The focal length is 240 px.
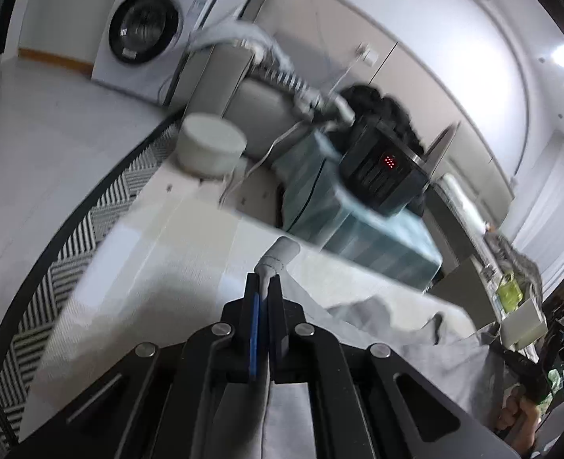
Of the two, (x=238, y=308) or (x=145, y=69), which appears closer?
(x=238, y=308)

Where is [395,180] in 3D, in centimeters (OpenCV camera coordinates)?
(36.1, -14.9, 70.3)

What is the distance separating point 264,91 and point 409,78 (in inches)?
69.92

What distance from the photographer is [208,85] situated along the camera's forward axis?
109.7 cm

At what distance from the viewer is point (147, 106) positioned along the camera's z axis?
4.302ft

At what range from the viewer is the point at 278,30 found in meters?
1.369

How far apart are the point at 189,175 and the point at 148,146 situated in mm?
336

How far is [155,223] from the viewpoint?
0.191m

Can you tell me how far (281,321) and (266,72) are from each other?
4.768 ft

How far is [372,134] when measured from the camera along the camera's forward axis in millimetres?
758

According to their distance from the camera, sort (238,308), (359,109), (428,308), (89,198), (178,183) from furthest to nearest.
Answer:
(359,109)
(178,183)
(89,198)
(428,308)
(238,308)

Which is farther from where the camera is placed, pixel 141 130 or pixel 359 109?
pixel 359 109

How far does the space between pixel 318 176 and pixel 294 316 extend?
34.97 inches

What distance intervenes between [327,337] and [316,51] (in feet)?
7.076

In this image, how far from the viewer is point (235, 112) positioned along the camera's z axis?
1.194m

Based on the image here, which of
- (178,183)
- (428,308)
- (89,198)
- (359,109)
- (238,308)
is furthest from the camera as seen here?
(359,109)

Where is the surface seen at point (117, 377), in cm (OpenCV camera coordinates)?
(-4.8, 4.5, 5.1)

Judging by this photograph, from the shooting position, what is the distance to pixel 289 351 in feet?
0.255

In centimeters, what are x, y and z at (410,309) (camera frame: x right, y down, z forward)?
(20.2, 12.6, 33.0)

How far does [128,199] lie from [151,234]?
2.783ft

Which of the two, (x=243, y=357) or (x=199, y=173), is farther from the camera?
(x=199, y=173)

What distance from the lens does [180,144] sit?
3.208 feet

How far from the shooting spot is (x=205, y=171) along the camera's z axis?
1002 mm
